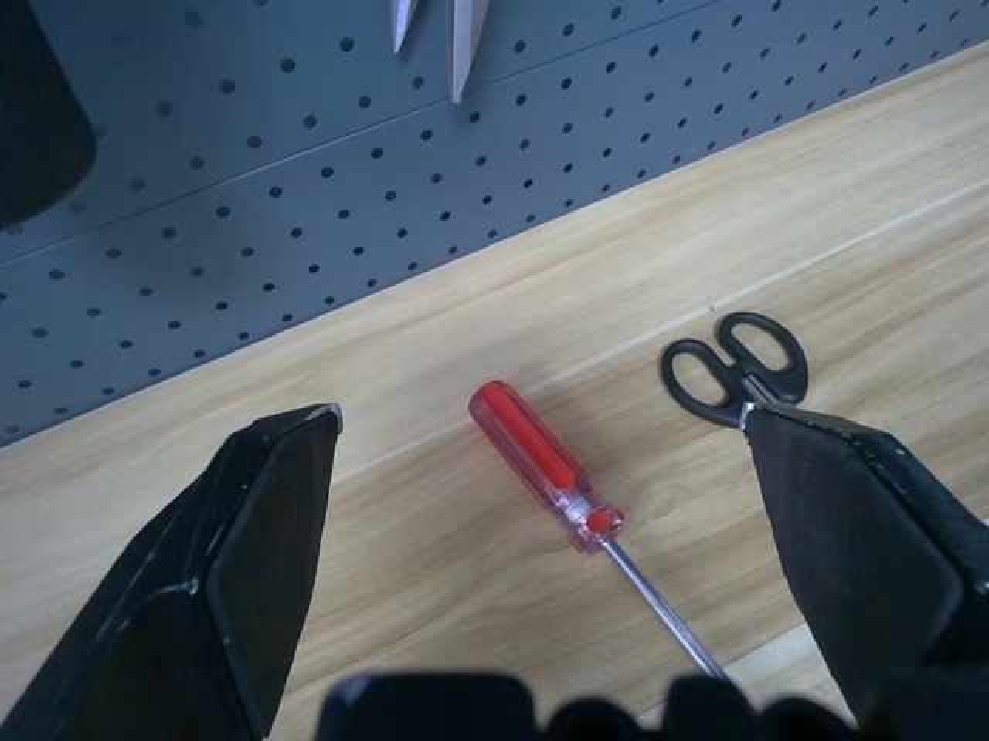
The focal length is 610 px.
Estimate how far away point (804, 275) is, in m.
0.302
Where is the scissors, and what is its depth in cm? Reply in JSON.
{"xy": [740, 369], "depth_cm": 27.0}
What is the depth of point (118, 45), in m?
0.198
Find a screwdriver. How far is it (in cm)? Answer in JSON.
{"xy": [541, 477], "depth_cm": 24.1}
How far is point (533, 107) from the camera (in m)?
0.288
